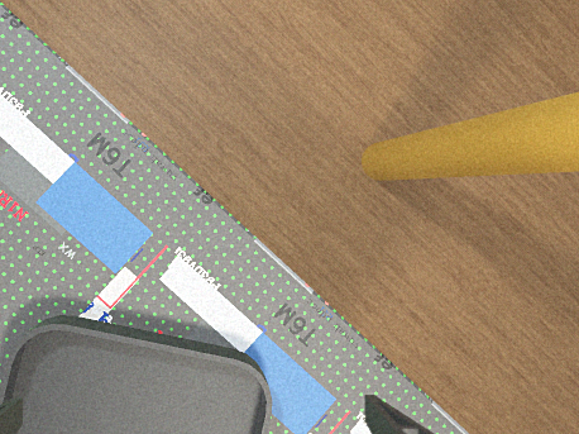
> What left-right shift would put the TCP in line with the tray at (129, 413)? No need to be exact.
Best guess: 6 cm to the left.
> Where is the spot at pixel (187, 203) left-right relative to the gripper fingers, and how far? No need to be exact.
Looks like 2 cm to the left.
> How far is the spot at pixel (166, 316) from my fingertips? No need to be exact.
About 25 cm.
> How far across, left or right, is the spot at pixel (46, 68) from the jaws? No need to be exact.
Best guess: 12 cm to the left.
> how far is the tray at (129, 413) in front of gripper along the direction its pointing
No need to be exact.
Roughly 24 cm ahead of the tips.
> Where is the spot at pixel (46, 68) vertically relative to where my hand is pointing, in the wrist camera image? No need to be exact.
15 cm up in the wrist view.
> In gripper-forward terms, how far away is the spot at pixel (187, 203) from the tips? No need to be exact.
Estimated 25 cm.
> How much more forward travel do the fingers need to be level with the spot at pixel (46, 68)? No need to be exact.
That'd be 24 cm.
